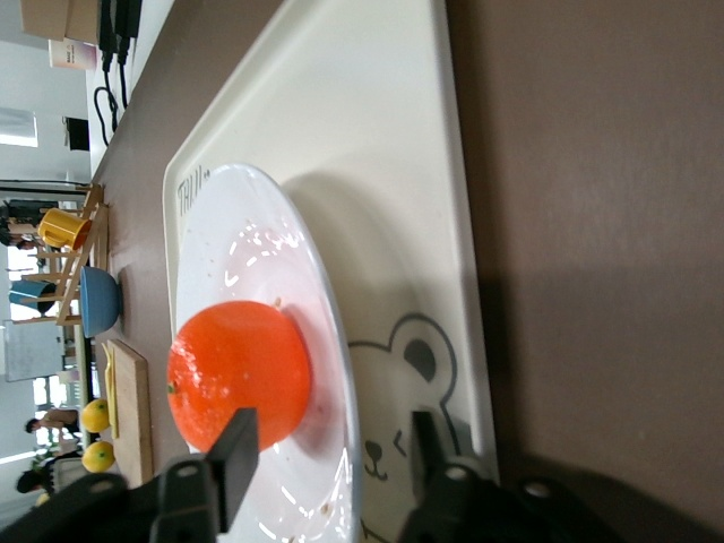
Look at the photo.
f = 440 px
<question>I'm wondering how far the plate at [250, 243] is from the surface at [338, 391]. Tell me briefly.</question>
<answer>101 mm or so.</answer>
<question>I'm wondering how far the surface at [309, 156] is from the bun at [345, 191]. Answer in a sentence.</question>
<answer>I can't see the bun here.</answer>
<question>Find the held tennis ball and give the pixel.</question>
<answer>The camera can't see the held tennis ball from here.</answer>
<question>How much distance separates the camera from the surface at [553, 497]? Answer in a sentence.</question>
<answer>I'd estimate 102 mm.</answer>
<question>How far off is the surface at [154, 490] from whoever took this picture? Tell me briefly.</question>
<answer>113 mm from the camera.</answer>
